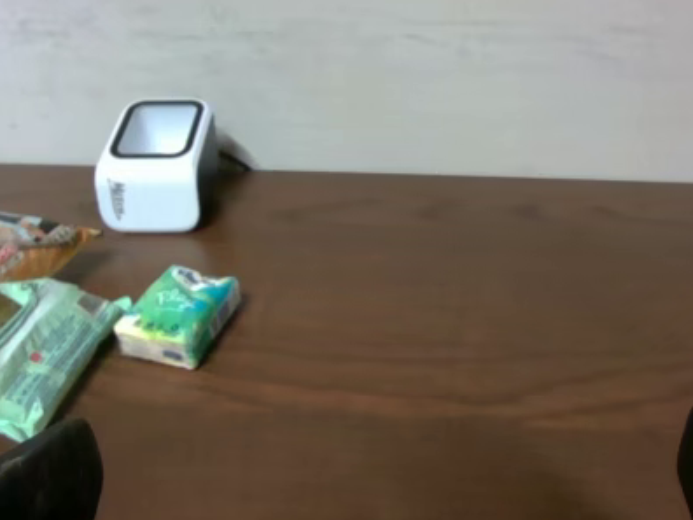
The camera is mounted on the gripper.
the green packet near (6, 375) L/R: left
